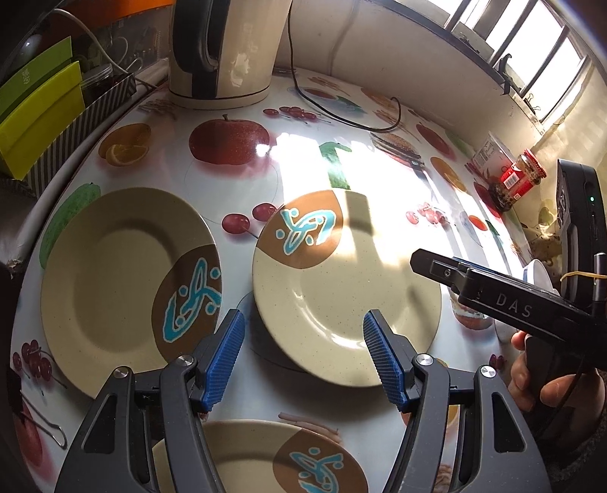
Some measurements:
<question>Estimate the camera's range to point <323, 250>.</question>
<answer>approx. 16.8 centimeters</answer>
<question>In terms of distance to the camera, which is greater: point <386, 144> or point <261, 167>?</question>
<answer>point <386, 144></answer>
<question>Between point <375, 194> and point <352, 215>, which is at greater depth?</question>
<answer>point <375, 194></answer>
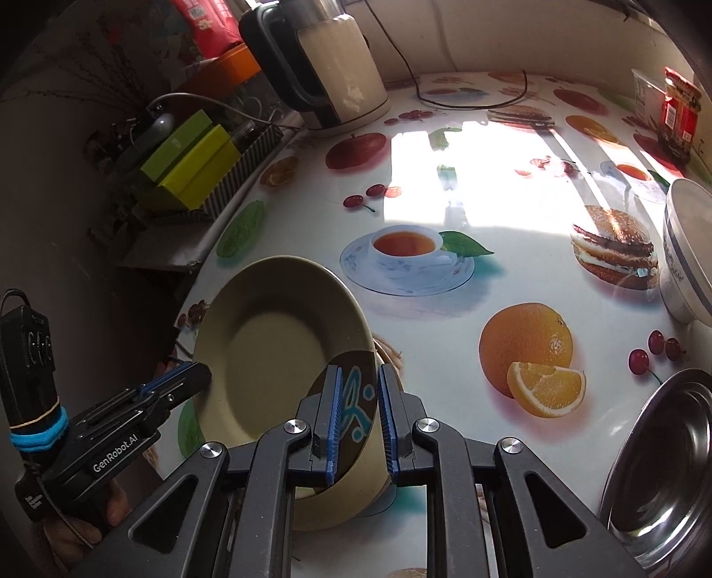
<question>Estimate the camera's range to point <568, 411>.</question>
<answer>approx. 11.8 centimeters</answer>
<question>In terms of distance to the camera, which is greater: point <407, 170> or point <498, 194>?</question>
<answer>point <407, 170></answer>
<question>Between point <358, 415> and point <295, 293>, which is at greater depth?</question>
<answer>point <295, 293></answer>
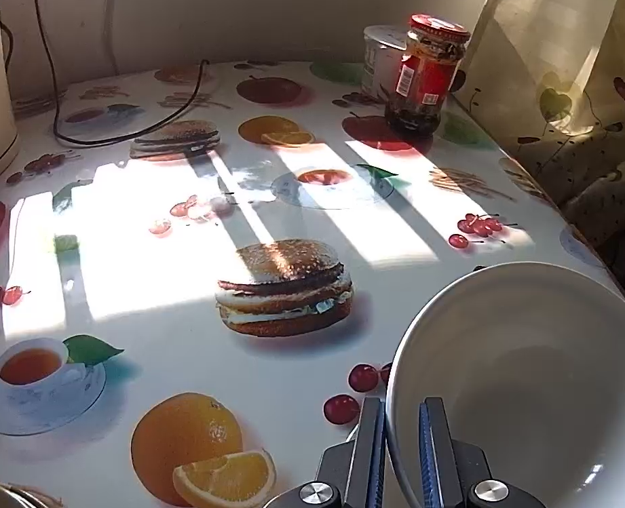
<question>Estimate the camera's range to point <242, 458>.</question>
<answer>approx. 20.2 centimeters</answer>
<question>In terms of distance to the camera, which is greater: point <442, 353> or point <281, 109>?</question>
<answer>point <281, 109></answer>
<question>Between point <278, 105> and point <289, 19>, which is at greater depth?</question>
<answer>point <289, 19></answer>
